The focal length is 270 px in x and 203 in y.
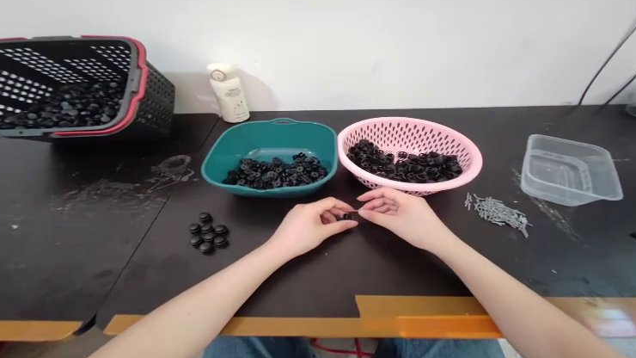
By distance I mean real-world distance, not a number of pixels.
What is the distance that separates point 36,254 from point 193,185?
0.781 ft

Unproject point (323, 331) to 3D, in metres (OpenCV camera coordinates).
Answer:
(0.005, 0.220, 0.343)

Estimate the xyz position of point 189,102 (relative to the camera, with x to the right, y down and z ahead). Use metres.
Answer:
(-0.323, -0.254, 0.641)

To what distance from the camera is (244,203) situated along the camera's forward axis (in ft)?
1.671

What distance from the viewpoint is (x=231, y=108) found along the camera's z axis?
615mm

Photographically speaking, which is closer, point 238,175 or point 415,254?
point 415,254

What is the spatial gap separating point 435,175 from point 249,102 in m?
0.502

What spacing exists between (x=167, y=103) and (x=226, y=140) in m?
0.229

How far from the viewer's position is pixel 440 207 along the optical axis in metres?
0.471

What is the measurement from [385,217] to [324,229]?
83 millimetres

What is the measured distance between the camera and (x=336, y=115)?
701mm

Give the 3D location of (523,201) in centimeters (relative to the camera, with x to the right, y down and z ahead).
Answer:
(34.0, 4.6, 47.3)

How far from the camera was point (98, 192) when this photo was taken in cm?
50.0

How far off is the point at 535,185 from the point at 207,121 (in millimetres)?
710

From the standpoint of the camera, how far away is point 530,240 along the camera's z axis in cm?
42.0

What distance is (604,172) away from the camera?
18.08 inches

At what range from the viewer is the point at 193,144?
2.008ft

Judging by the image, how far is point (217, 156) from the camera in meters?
0.462

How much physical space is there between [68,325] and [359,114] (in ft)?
2.277

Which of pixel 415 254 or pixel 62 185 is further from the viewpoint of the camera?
pixel 62 185
